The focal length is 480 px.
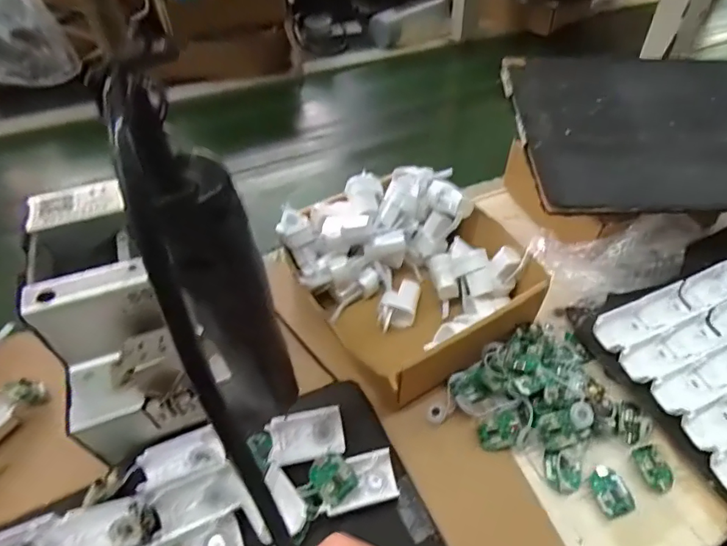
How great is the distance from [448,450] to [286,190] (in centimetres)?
41.6

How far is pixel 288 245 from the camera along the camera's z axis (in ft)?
1.534

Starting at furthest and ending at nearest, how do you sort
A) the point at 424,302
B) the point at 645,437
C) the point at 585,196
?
the point at 424,302 > the point at 585,196 > the point at 645,437

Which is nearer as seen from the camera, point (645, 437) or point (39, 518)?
point (39, 518)

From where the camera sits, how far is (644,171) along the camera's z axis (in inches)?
18.34

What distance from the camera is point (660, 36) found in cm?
56.6

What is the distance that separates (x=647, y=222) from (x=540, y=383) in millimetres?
212

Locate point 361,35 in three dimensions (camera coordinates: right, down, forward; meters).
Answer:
(-0.002, -0.482, 0.986)

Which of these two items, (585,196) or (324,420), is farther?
(585,196)

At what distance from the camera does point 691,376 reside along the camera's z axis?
404 millimetres

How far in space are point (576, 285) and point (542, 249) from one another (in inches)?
1.95

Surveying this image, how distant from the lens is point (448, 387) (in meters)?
0.419

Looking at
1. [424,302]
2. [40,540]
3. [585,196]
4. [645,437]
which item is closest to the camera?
[40,540]

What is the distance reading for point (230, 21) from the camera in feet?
2.688

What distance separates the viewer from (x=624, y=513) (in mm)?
359

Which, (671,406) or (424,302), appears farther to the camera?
(424,302)

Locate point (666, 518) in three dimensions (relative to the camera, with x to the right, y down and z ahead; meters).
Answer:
(0.236, 0.191, 0.357)

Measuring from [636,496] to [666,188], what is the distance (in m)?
0.287

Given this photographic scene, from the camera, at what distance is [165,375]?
36.0 centimetres

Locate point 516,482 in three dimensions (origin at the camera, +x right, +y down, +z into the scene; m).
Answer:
(0.123, 0.168, 0.377)

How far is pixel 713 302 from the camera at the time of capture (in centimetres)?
44.7

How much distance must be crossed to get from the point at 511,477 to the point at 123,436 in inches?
11.74

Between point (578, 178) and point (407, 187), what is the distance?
0.169m
